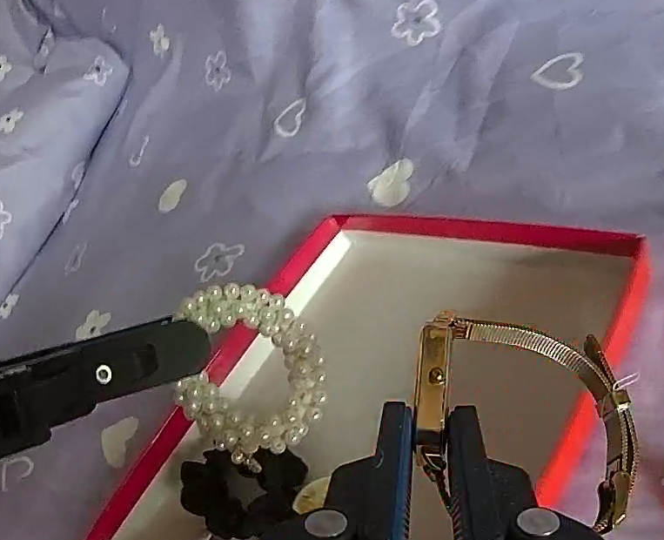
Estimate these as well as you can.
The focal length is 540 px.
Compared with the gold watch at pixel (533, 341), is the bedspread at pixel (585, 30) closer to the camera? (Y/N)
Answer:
N
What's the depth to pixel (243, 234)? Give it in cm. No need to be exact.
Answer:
roughly 41 cm
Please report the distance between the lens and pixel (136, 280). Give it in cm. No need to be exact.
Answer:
roughly 45 cm
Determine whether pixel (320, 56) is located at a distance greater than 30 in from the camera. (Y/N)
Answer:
N
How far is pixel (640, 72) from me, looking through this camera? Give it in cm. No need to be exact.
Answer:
roughly 28 cm
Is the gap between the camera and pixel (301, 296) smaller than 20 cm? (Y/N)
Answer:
N
